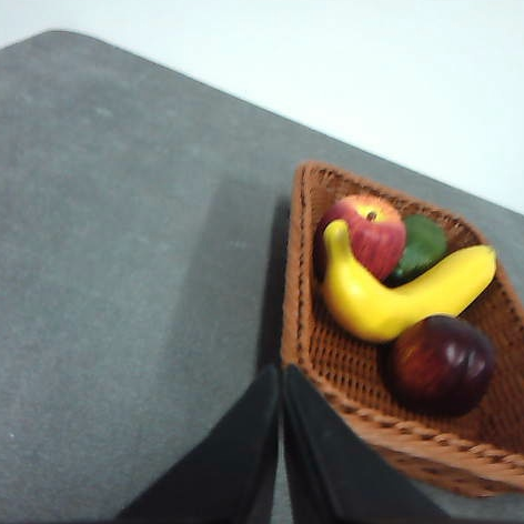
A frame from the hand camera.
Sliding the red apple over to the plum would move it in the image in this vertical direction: down.
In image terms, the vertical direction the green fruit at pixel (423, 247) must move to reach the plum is down.
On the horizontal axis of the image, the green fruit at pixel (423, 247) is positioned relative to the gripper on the right.
